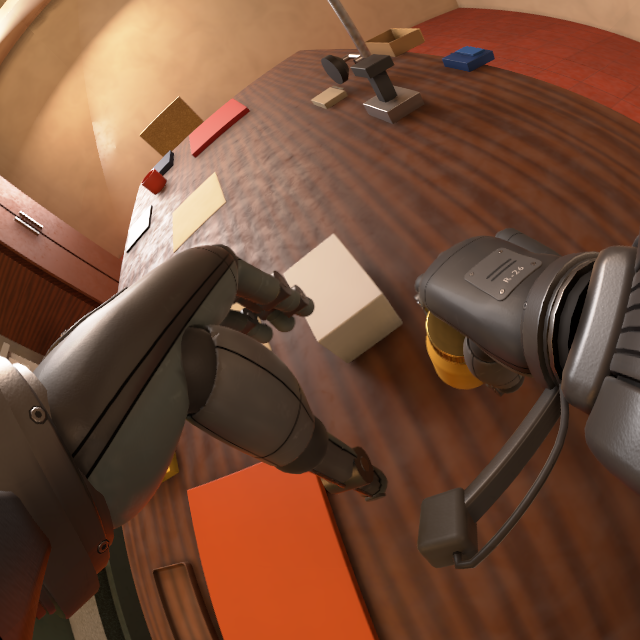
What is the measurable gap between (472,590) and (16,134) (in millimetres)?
4726

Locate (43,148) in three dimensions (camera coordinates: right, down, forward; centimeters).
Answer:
(-323.1, -200.4, 228.0)

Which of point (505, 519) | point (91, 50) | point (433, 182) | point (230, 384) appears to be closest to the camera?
point (230, 384)

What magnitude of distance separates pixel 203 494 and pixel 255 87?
1861 millimetres

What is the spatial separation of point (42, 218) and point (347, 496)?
3.449 meters

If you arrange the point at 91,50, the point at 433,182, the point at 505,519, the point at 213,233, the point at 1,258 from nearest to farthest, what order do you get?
the point at 505,519 → the point at 433,182 → the point at 213,233 → the point at 1,258 → the point at 91,50

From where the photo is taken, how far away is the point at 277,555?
32.3 cm

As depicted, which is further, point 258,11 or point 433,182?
point 258,11

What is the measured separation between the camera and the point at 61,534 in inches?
1.22

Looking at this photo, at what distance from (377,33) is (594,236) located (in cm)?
441.2

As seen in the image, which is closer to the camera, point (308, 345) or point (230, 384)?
point (230, 384)

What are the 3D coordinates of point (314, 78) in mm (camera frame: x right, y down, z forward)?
(-22, -966, 1006)

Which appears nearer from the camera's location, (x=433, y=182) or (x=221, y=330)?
(x=221, y=330)

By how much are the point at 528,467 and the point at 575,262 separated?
25.7 centimetres

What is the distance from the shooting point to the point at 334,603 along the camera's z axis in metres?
0.262

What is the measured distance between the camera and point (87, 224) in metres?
3.227

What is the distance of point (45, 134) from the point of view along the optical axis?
218.6 centimetres

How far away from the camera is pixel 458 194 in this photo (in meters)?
0.434

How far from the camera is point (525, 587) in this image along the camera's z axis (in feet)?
0.613

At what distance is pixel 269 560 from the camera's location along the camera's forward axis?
1.063 feet

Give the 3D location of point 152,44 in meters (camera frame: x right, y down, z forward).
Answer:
(-1.792, -2.948, 2.113)

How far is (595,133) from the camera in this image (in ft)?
1.091

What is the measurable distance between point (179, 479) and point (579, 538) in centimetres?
59.0
